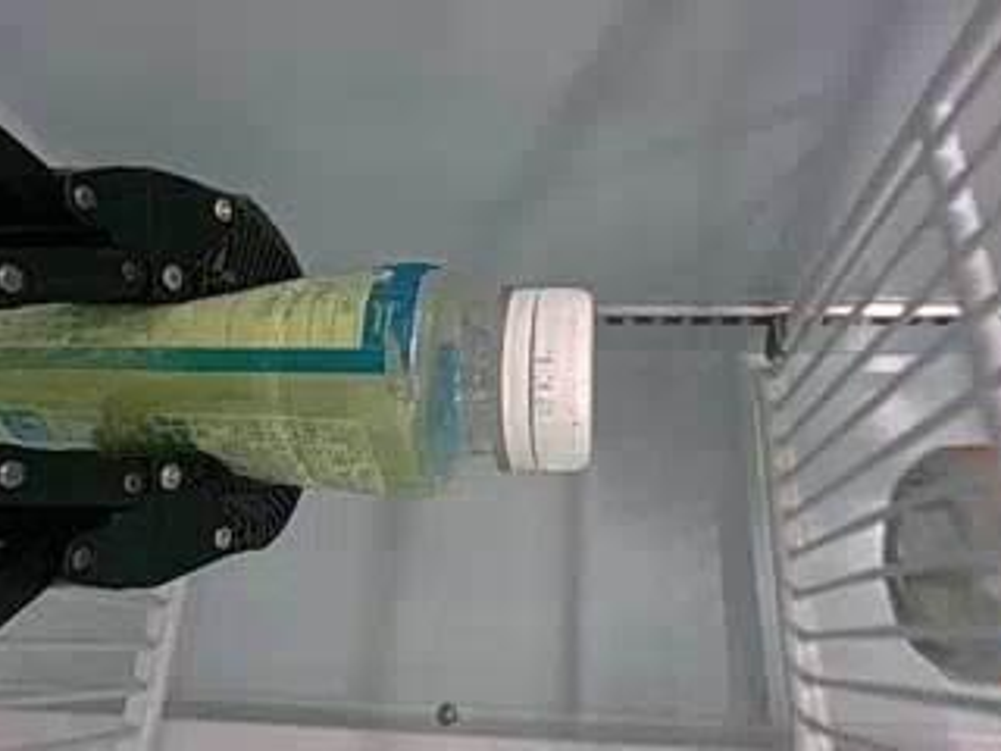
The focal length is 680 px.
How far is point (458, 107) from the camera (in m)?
0.215
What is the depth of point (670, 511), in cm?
33.8
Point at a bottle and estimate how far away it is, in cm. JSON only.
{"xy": [342, 383], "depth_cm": 13.2}
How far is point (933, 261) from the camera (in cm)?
28.2
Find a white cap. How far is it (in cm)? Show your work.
Pixel: (548, 314)
Endpoints: (547, 289), (547, 470)
Apparent span = 470 - 289 = 181 px
Physical span: about 3.8 cm
Distance from the camera = focal length * physical span / apparent span = 680 * 3.8 / 181 = 14.3 cm
